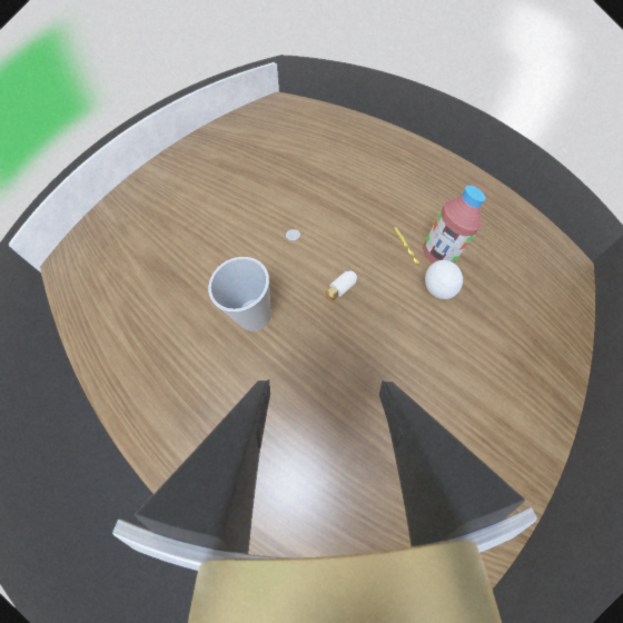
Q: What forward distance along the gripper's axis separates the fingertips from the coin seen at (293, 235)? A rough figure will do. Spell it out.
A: Thirty-two centimetres.
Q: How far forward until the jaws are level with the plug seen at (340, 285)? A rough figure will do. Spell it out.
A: Twenty-three centimetres.
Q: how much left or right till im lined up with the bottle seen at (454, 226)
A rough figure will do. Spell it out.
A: Nineteen centimetres to the right.
